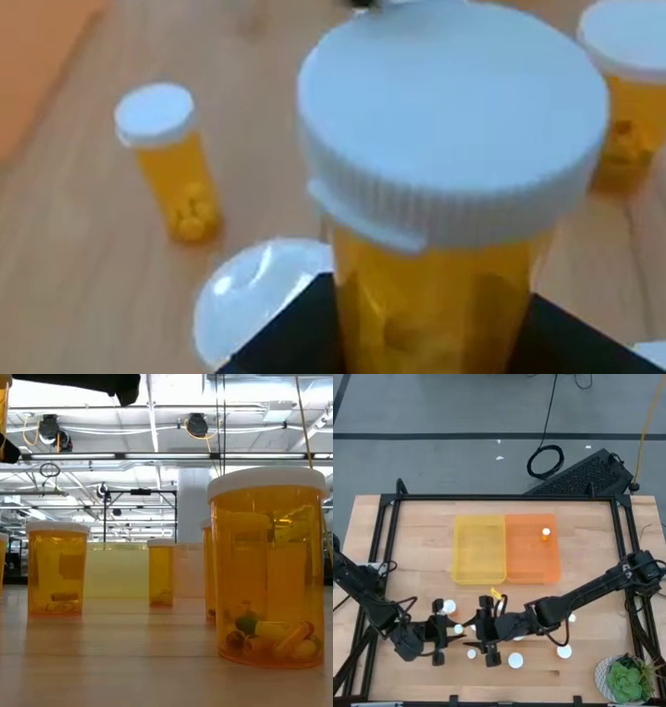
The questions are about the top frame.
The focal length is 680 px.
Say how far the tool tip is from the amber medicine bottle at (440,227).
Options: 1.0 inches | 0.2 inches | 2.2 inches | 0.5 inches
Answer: 2.2 inches
